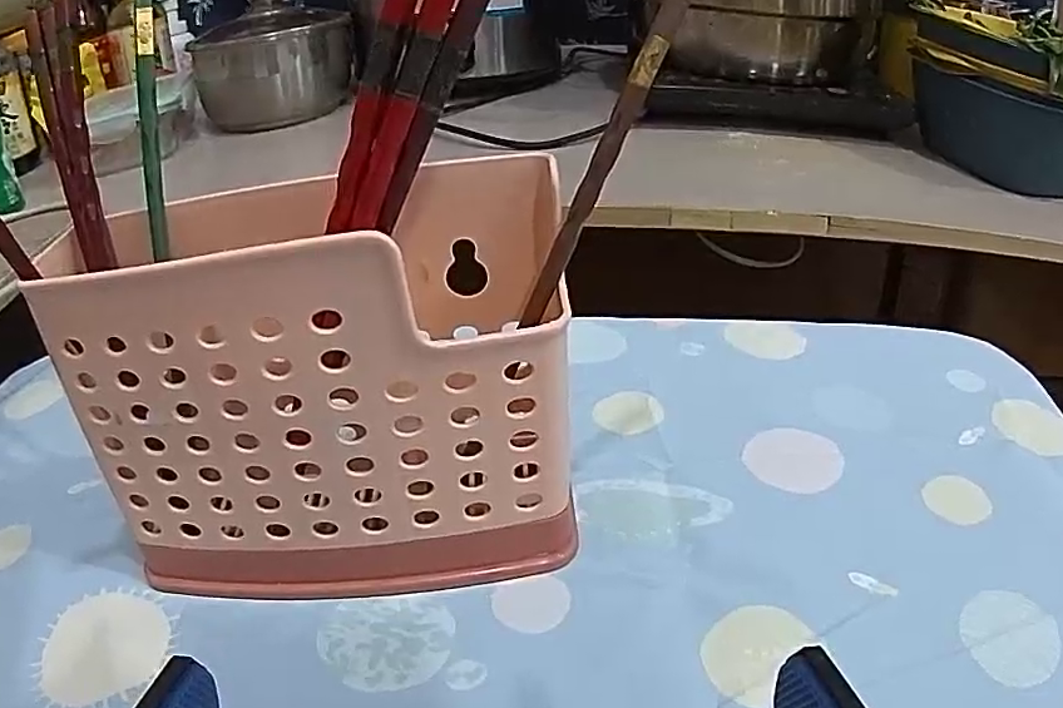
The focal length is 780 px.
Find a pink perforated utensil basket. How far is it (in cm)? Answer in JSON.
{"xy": [303, 411], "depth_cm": 24.9}
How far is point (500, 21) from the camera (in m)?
0.723
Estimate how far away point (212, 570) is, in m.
0.300
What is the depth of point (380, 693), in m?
0.262
